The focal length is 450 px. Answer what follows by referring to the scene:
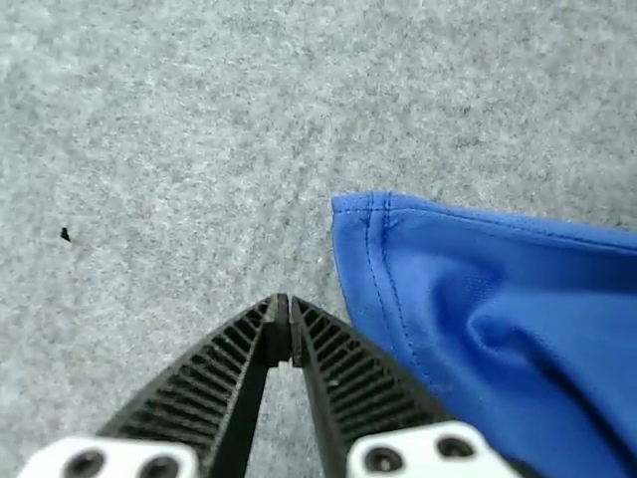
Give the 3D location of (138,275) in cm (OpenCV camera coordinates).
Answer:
(-6.1, 1.5, 16.5)

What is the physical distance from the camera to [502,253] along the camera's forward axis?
0.139 metres

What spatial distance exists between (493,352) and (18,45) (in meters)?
0.225

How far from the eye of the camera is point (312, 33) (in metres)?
0.181

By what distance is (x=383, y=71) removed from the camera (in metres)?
0.173

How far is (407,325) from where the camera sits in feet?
0.454

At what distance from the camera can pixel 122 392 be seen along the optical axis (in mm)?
156

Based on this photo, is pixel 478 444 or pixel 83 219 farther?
pixel 83 219

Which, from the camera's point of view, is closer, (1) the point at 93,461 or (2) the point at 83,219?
(1) the point at 93,461

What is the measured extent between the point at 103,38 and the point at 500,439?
8.23 inches

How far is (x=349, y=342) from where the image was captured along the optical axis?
4.11 inches

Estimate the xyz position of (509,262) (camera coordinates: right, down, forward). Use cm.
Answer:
(6.2, 0.9, 13.9)

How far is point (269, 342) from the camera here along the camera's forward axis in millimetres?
119

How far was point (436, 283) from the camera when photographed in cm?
14.1

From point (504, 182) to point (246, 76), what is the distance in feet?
0.343

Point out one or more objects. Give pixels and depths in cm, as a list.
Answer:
- blue shirt (478, 309): 14.1 cm

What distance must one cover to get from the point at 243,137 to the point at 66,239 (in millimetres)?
77

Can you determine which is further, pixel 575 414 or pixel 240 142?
pixel 240 142
